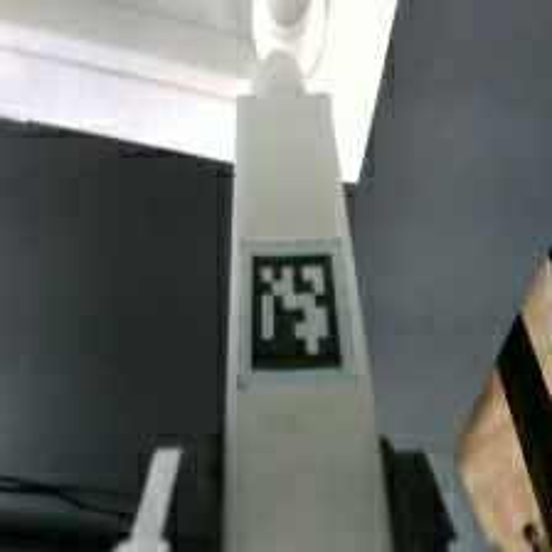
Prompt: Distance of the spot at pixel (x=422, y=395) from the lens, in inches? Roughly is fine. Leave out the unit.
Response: 13

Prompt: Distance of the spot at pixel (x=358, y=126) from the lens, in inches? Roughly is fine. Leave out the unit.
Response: 8

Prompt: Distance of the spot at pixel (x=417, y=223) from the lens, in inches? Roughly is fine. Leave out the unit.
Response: 10

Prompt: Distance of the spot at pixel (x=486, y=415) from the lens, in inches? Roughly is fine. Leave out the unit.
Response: 57

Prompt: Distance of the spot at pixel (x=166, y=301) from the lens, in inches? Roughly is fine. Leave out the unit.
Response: 11

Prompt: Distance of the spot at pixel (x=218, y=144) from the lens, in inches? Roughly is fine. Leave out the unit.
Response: 8

